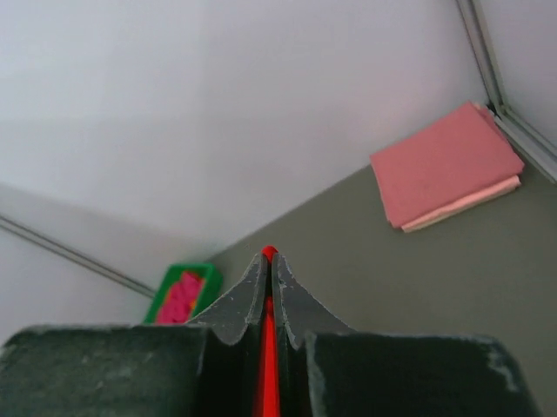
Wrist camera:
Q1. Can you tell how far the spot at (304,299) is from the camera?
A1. 9.4 centimeters

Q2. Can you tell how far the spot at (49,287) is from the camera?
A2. 96.3 centimeters

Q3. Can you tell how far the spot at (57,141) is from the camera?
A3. 78.8 centimeters

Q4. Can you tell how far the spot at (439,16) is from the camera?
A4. 67.0 centimeters

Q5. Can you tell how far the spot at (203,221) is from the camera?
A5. 102.4 centimeters

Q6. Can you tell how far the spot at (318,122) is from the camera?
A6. 81.9 centimeters

